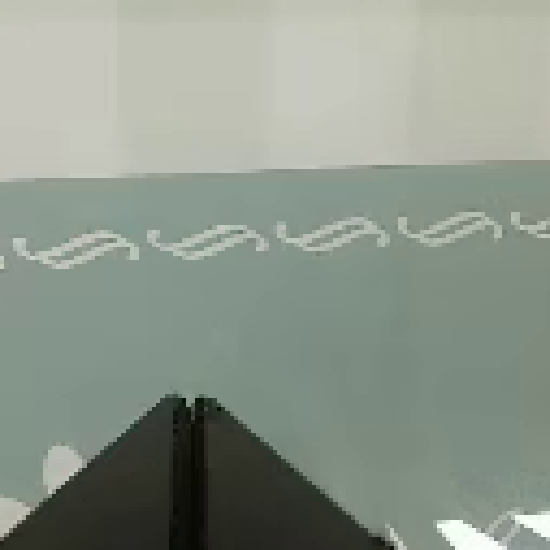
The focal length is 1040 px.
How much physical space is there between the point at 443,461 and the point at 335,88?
0.121 meters

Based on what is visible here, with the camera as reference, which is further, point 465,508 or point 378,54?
point 465,508

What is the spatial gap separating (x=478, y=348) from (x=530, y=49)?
88 mm

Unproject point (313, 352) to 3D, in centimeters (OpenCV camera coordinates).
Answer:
(1.1, 2.2, 30.0)

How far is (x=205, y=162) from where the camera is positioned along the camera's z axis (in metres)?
0.276

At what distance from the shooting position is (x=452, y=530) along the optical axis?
1.086 feet

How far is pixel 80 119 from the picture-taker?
26.3cm

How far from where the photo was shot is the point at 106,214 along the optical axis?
0.892 feet

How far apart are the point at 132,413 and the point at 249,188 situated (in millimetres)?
71

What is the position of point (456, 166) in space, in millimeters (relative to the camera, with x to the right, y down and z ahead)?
(51, -31, 297)

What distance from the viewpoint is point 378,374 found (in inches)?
12.13

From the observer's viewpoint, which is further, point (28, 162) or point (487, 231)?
point (487, 231)

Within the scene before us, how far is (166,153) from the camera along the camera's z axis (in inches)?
10.70

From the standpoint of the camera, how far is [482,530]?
0.334 m

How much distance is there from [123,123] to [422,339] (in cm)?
10.9

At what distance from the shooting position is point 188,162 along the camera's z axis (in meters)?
0.274

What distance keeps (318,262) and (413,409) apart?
0.057 m

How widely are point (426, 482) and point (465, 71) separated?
125mm

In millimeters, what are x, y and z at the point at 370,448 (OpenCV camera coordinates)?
(28, 52, 314)

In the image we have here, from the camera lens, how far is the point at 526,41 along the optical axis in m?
0.292

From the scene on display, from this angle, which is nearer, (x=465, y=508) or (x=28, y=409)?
(x=28, y=409)
